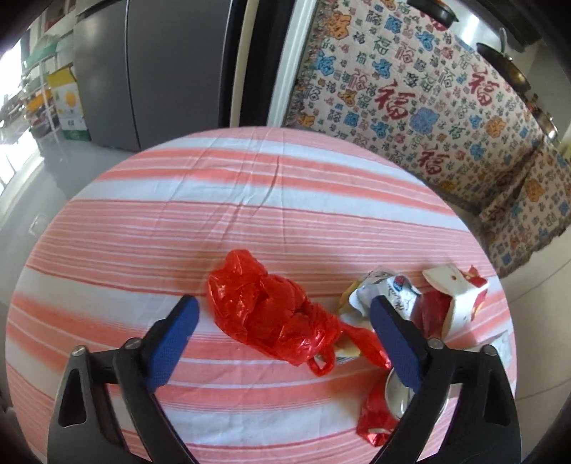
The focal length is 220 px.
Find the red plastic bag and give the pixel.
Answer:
[271,314]

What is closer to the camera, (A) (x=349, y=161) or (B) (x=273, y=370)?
(B) (x=273, y=370)

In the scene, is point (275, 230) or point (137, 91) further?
point (137, 91)

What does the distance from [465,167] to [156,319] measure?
90.2 centimetres

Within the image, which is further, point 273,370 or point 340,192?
point 340,192

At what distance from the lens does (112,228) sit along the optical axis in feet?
0.42

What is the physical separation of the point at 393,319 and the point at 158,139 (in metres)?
0.90

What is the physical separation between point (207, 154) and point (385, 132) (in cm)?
58.3

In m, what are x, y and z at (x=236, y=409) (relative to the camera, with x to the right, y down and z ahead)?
(-0.026, 0.098, 0.089)

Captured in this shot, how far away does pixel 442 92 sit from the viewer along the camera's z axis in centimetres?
39.0

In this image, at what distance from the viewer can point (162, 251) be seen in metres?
0.13

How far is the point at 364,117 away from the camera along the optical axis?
1.819 ft

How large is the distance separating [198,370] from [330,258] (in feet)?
0.39

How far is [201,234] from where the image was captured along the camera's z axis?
0.480 feet

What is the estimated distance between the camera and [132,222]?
13.7 centimetres

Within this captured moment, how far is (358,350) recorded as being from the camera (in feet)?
0.33

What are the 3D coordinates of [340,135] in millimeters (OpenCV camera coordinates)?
(181, -308, 627)

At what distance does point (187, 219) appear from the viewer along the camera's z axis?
150 millimetres
